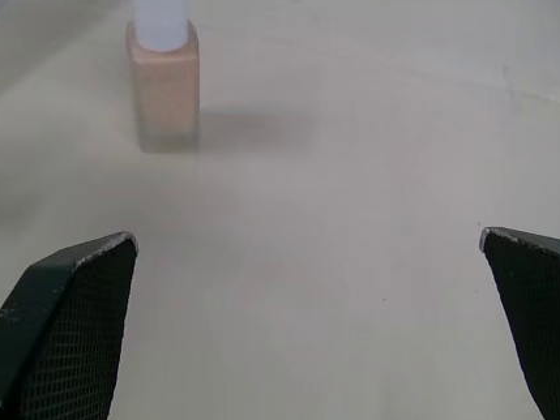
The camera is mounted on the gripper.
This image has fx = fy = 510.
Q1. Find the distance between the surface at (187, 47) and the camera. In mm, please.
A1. 240

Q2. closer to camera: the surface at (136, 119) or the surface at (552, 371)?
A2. surface at (552, 371)

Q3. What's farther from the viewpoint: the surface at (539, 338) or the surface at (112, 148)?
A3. surface at (112, 148)

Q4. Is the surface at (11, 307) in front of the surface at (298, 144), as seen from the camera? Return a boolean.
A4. True

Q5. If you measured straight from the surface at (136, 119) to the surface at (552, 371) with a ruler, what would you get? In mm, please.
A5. 254

